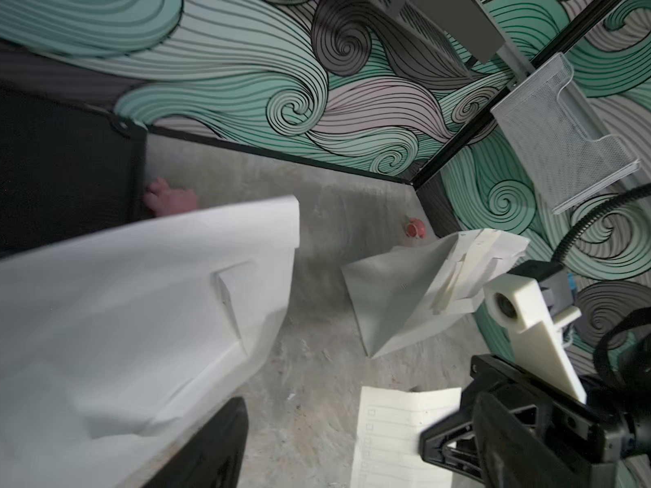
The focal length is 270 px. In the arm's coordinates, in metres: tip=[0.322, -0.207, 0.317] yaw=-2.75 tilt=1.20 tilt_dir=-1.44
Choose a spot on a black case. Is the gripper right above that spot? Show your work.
Black case: at (51, 169)
Spot straight below the gripper: (206, 448)
Gap right in the picture ≈ -0.230 m
Gap up in the picture ≈ 0.217 m
Picture right, in the arm's axes = (cos(yaw), sin(yaw)) = (cos(-2.75), sin(-2.75)) = (-0.924, -0.382)
Picture up, in the arm's axes = (-sin(yaw), cos(yaw)) = (0.382, -0.924)
Move = gap right · picture right + gap up · picture up = -0.230 · (-0.924, -0.382) + 0.217 · (0.382, -0.924) = (0.295, -0.113) m
Target = tip + move = (0.322, -0.207) + (0.295, -0.113) = (0.617, -0.320) m
Distance to move = √(0.295² + (-0.113)²) = 0.316 m
Lined up (within 0.02 m)? 0.316 ≥ 0.02, so no
